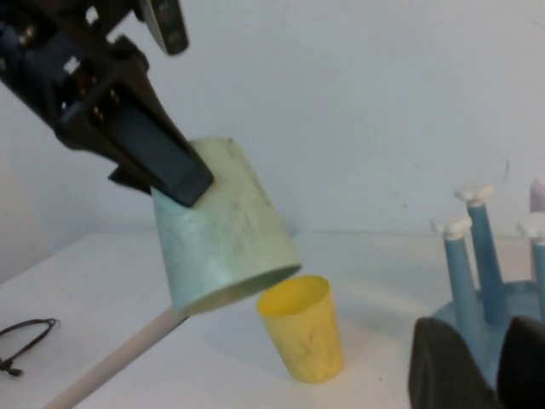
What's the range from the camera to the yellow cup at pixel [302, 336]?
A: 41.0 inches
B: 19.7 inches
B: 19.7 inches

Between the yellow cup at pixel [302, 336] and the spot at [372, 200], what's the distance?
A: 6.7 inches
B: 14.0 inches
C: 3.2 inches
B: 14.0 inches

Give the 3D distance separating the spot at [140, 37] and the spot at [438, 313].
A: 17.9 inches
B: 43.3 inches
C: 27.9 inches
D: 67.4 inches
C: 27.9 inches

